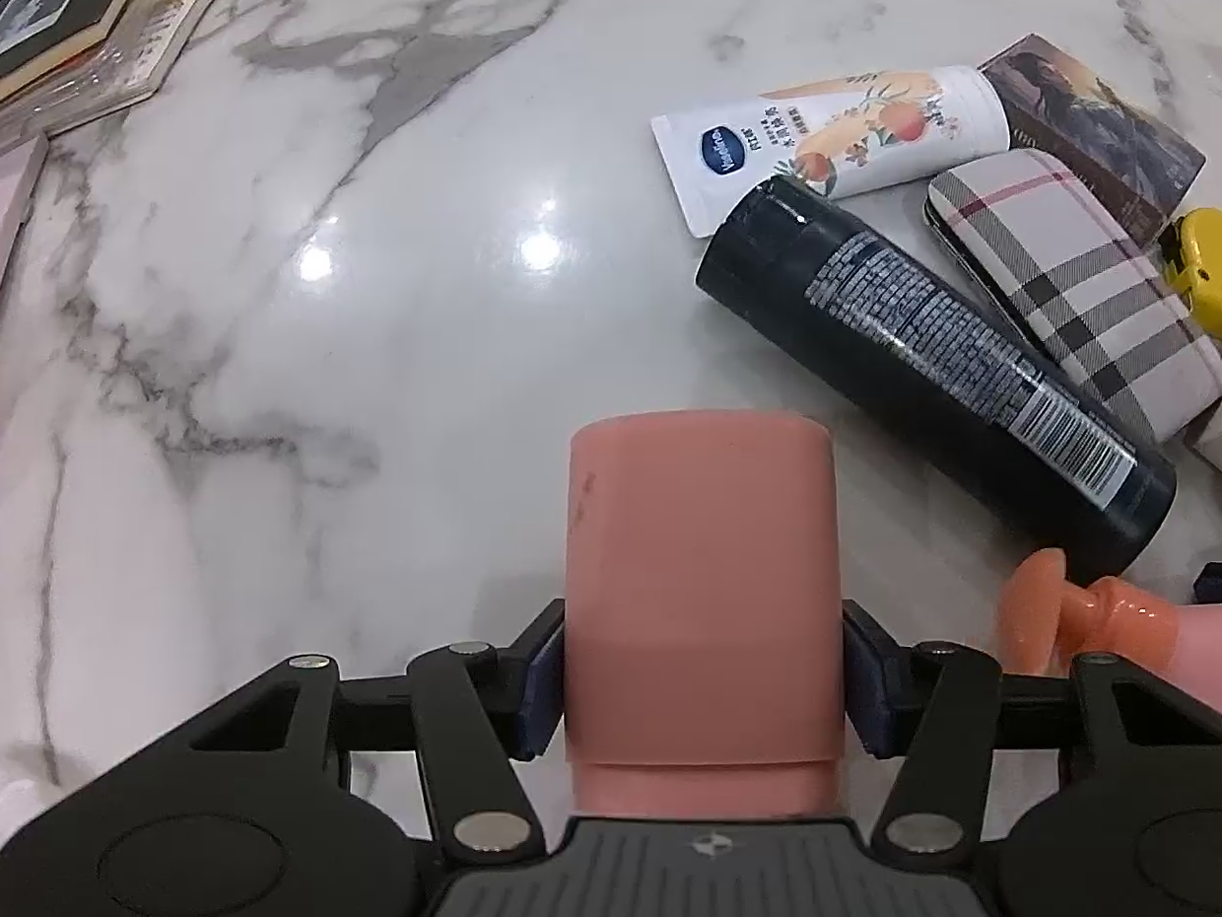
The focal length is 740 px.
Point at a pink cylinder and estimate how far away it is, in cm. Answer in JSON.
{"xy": [704, 574], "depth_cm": 11.7}
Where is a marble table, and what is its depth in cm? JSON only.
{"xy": [413, 179], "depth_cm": 22.9}
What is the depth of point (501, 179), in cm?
22.9
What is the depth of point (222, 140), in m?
0.241
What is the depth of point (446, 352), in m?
0.200
